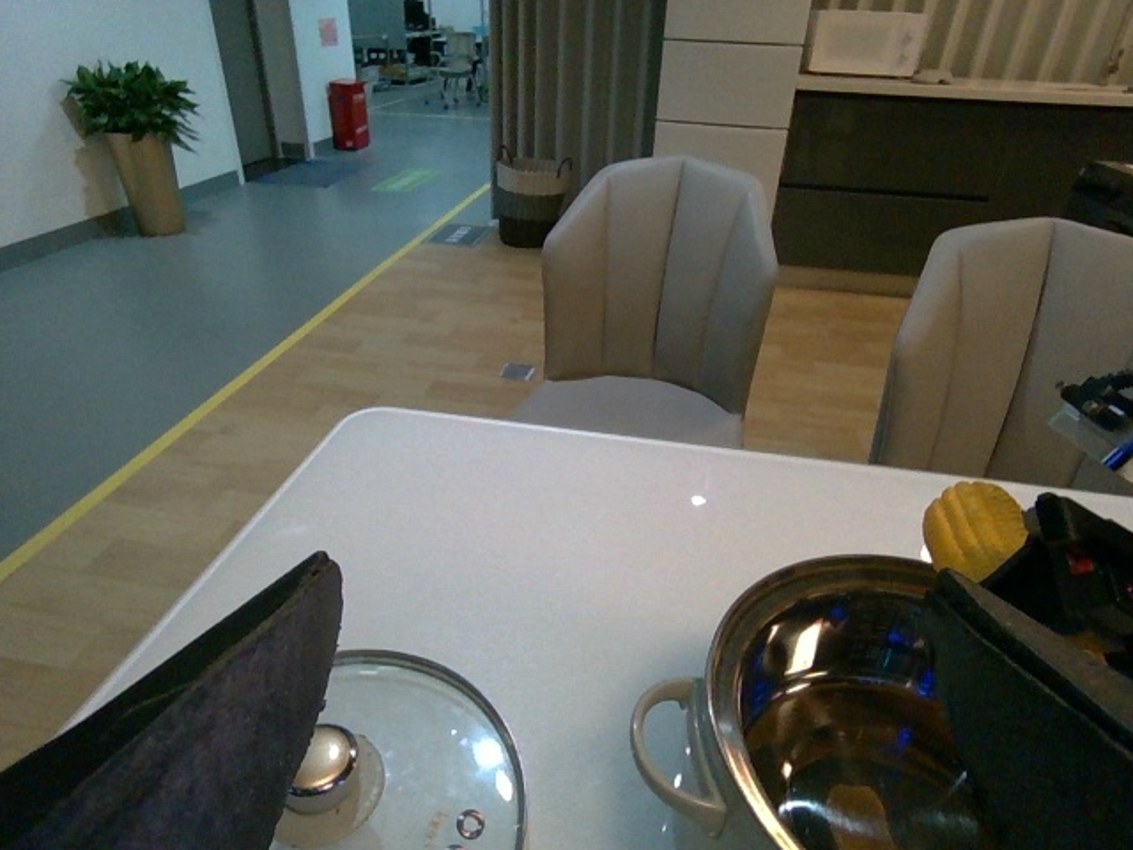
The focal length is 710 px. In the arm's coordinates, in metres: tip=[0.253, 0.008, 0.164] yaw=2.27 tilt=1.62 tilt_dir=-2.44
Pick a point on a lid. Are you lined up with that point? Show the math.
Lid: pixel (438, 771)
Where the gripper would land, going straight down: below the picture
Offset right in the picture: about -0.082 m
Offset up in the picture: about 0.224 m
Picture right, in the arm's axes = (cos(yaw), sin(yaw)) = (cos(2.27), sin(2.27)) = (-0.644, 0.765)
Picture up, in the arm's axes = (-sin(yaw), cos(yaw)) = (-0.765, -0.644)
Move = offset right * picture right + offset up * picture up = -0.082 * (-0.644, 0.765) + 0.224 * (-0.765, -0.644) = (-0.119, -0.207) m
New position = tip + move = (0.253, 0.008) + (-0.119, -0.207) = (0.134, -0.199) m
Length of the move = sqrt((-0.119)^2 + (-0.207)^2) = 0.239 m
Lined up (within 0.02 m)? 0.239 >= 0.02, so no
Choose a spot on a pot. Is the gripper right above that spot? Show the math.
Pot: pixel (820, 739)
Where the gripper would land, going straight down: below the picture
Offset right in the picture: about 0.153 m
Offset up in the picture: about 0.211 m
Picture right, in the arm's axes = (cos(yaw), sin(yaw)) = (cos(2.27), sin(2.27)) = (-0.644, 0.765)
Picture up, in the arm's axes = (-sin(yaw), cos(yaw)) = (-0.765, -0.644)
Move = offset right * picture right + offset up * picture up = 0.153 * (-0.644, 0.765) + 0.211 * (-0.765, -0.644) = (-0.260, -0.019) m
New position = tip + move = (0.253, 0.008) + (-0.260, -0.019) = (-0.007, -0.011) m
Length of the move = sqrt((-0.260)^2 + (-0.019)^2) = 0.261 m
Lined up (within 0.02 m)? 0.261 >= 0.02, so no
